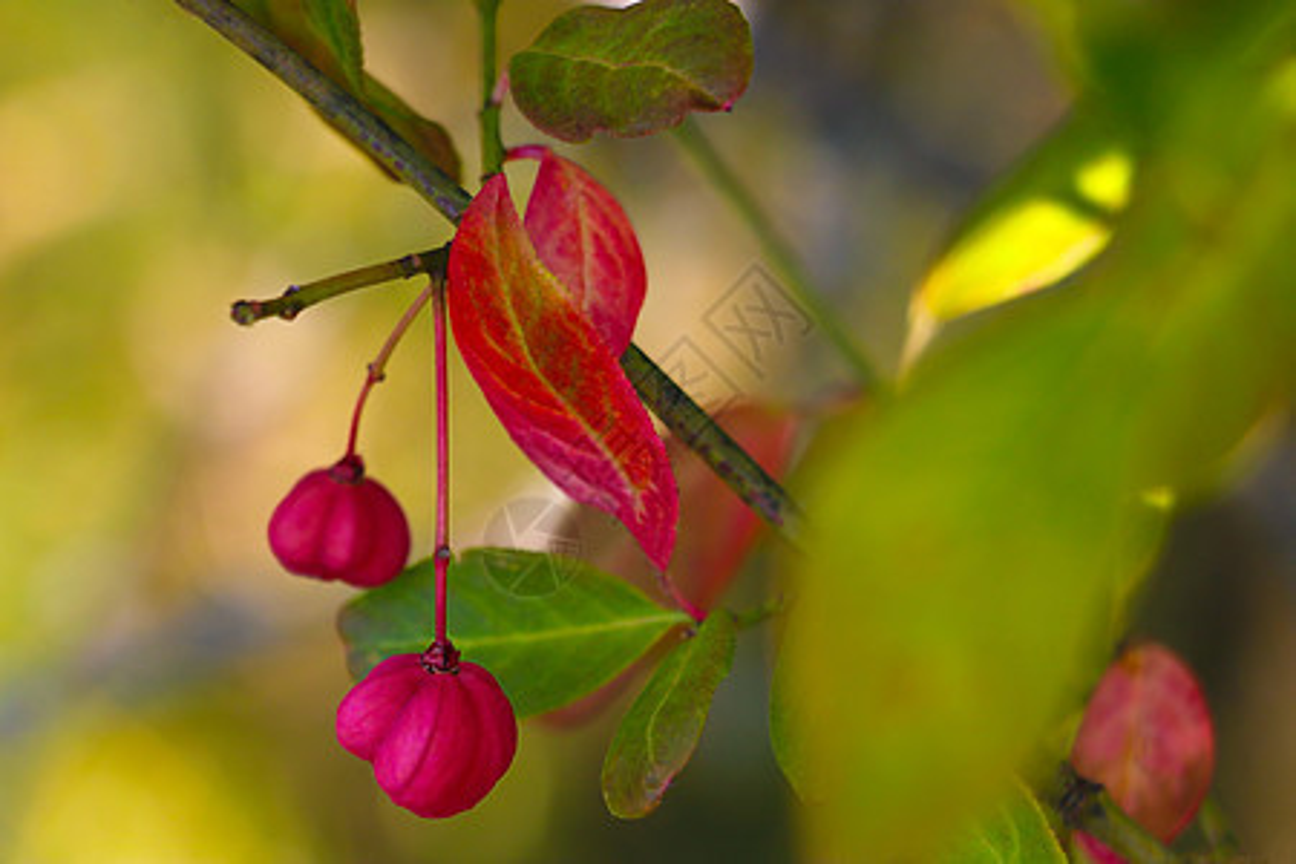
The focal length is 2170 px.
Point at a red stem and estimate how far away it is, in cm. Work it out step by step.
Position in the image: (442, 453)
Opposite edges: (442, 280), (447, 646)
Apparent size = √((447 − 442)² + (646 − 280)²) = 366 px
Physical size ≈ 2.5 cm
Depth = focal length × physical size ÷ apparent size = 2170 × 2.5 ÷ 366 = 14.8 cm
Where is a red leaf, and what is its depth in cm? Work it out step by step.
Position in the image: (554, 375)
Opposite edges: (462, 223), (666, 563)
Apparent size = √((666 − 462)² + (563 − 223)²) = 397 px
Physical size ≈ 2.6 cm
Depth = focal length × physical size ÷ apparent size = 2170 × 2.6 ÷ 397 = 14.2 cm
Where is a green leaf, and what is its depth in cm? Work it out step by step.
Position in the image: (514, 623)
Opposite edges: (341, 614), (686, 620)
Apparent size = √((686 − 341)² + (620 − 614)²) = 345 px
Physical size ≈ 2.8 cm
Depth = focal length × physical size ÷ apparent size = 2170 × 2.8 ÷ 345 = 17.6 cm
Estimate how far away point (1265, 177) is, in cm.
10.1
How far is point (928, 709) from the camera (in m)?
0.095
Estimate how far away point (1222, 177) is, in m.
0.102
